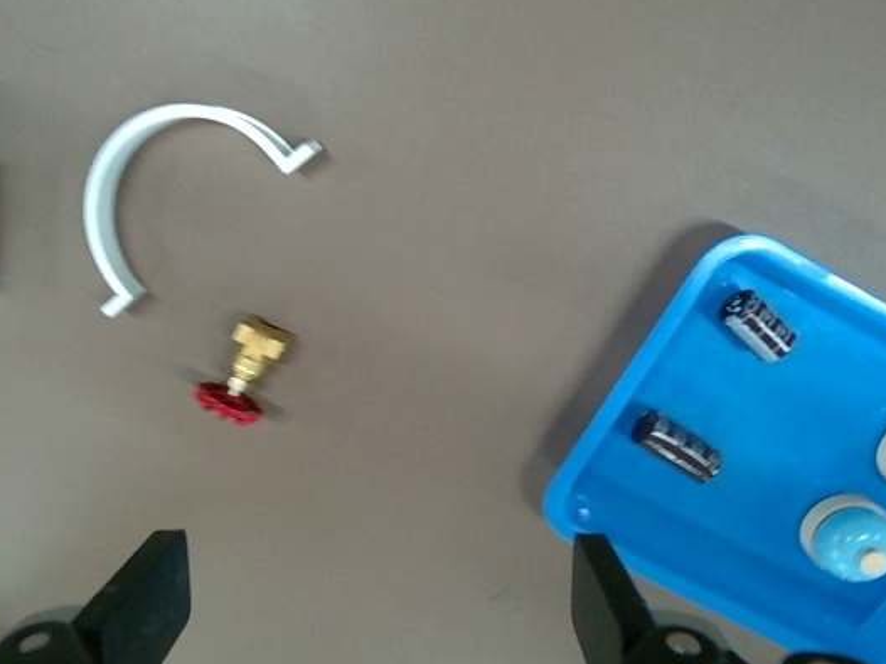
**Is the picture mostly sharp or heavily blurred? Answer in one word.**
Sharp

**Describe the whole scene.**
A blue tray on a plain grey-brown surface holds two dark cylinders with pale markings and a light-blue rounded item with a white rim, with another white item cut off at the right edge. To the left lie a white C-shaped strip and a small brass fitting with a red handwheel. Two black gripper fingers reach in from the bottom of the view.

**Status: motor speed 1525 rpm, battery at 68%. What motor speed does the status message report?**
The reported motor speed is 1525 rpm.

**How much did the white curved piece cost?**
The photo doesn't show what it cost, so I can't tell.

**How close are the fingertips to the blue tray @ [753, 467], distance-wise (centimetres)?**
approximately 43.9 cm

